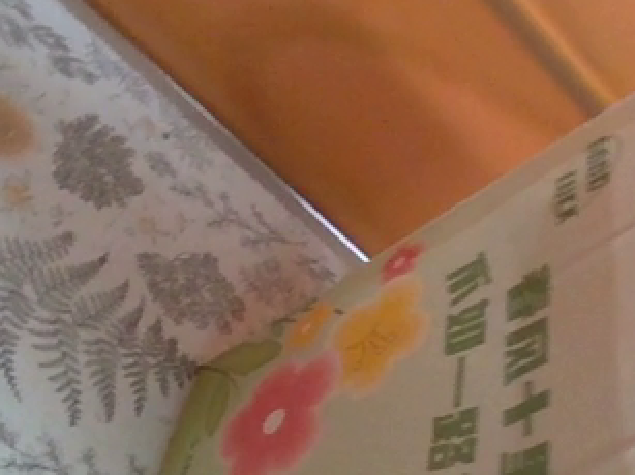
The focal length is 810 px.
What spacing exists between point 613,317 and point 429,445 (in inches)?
2.70

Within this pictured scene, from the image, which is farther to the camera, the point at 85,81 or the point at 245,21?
the point at 245,21

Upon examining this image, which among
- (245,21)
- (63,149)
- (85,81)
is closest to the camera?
(63,149)

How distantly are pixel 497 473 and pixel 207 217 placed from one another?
31.0 centimetres

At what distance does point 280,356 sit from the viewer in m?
0.36

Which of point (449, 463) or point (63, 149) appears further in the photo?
point (63, 149)

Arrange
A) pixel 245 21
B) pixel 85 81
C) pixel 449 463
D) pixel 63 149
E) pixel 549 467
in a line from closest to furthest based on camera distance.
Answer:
pixel 549 467
pixel 449 463
pixel 63 149
pixel 85 81
pixel 245 21

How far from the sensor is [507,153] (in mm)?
551

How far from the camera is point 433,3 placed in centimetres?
49.9

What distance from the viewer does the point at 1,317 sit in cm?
36.6

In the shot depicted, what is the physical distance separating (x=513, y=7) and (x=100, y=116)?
0.25m

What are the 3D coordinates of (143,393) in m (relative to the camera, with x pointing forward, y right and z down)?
(0.402, -0.089, 0.080)

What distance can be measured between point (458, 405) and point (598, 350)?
0.05 metres

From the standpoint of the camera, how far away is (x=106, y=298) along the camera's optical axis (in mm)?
414

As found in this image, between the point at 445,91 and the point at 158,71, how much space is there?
0.19 meters

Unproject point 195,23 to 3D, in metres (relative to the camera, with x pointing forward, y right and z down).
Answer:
(0.538, -0.080, -0.139)

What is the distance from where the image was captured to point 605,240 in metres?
0.24

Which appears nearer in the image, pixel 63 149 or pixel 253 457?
pixel 253 457

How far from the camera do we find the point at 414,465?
24.7 centimetres

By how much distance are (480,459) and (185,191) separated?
0.31 m

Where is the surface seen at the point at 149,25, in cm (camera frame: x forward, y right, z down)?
(54.6, -11.2, -14.0)

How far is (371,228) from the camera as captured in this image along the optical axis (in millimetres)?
611

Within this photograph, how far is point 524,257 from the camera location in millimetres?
273
